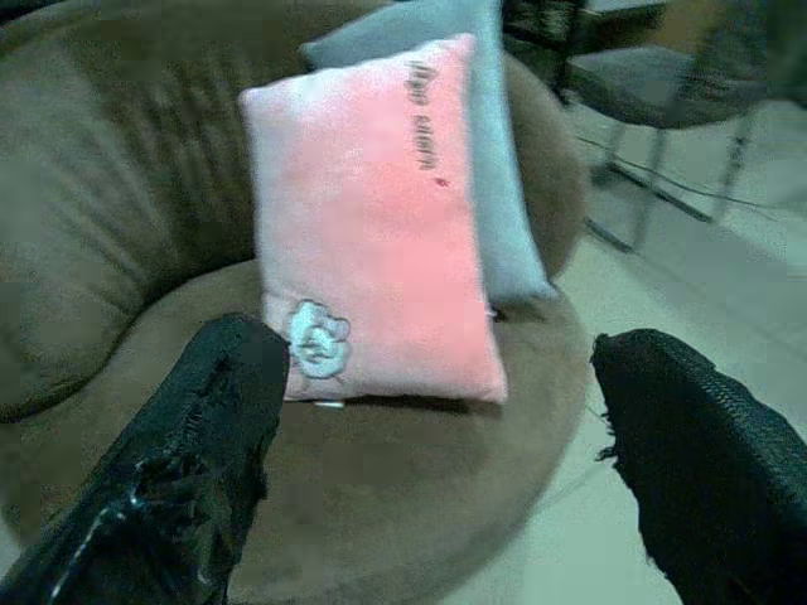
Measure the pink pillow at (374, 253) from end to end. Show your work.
Actual size: about 36.7 cm
Edges: (356, 66), (388, 394)
Size in pixels = sqrt((388 - 356)^2 + (394 - 66)^2) = 330 px
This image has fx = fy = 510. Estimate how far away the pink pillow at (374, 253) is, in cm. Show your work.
Depth = focal length * actual size / size in pixels = 510 * 36.7 / 330 = 56.7 cm
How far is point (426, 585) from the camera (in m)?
0.60
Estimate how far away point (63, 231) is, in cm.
61.3
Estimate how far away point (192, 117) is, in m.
0.72
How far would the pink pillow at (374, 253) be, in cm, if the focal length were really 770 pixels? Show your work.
Depth = focal length * actual size / size in pixels = 770 * 36.7 / 330 = 85.6 cm
